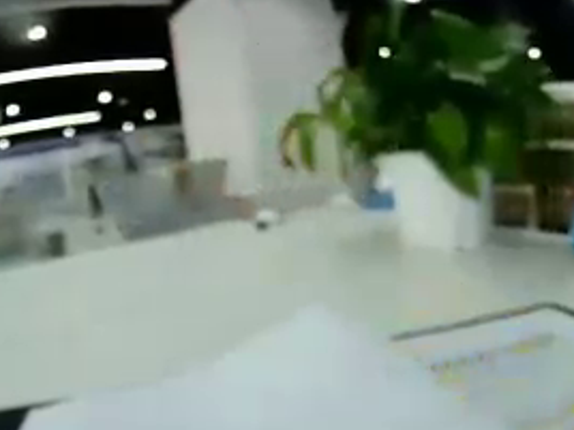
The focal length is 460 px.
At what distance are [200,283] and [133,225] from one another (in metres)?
1.666

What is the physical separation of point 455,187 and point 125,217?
1759 millimetres

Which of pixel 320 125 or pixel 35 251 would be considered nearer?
pixel 320 125

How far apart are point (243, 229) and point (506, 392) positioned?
0.798m

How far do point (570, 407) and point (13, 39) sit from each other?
4.910 m

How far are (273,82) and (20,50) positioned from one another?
2.739 m

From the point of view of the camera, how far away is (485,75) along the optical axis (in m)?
0.448

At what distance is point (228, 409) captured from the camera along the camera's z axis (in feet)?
0.668

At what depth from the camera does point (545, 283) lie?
15.16 inches

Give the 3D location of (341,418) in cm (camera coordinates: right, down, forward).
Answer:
(2.6, 8.8, 18.8)

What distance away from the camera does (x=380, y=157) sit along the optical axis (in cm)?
61.0

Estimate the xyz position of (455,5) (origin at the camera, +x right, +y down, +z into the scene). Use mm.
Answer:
(1599, -2022, 3779)

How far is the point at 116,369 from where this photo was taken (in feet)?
0.873

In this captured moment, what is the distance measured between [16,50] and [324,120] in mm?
4645

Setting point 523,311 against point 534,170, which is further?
point 534,170

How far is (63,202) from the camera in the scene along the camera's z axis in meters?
4.741

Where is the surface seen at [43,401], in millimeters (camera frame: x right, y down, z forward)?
(-140, 104, 222)

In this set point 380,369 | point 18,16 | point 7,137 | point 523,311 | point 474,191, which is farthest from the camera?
point 7,137

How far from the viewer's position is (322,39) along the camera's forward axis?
12.092ft

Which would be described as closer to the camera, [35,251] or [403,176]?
[403,176]

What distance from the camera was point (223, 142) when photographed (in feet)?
11.580

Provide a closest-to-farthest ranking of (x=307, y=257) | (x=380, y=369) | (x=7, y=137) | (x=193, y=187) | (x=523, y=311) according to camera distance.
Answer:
1. (x=380, y=369)
2. (x=523, y=311)
3. (x=307, y=257)
4. (x=193, y=187)
5. (x=7, y=137)

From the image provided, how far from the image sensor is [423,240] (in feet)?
1.974
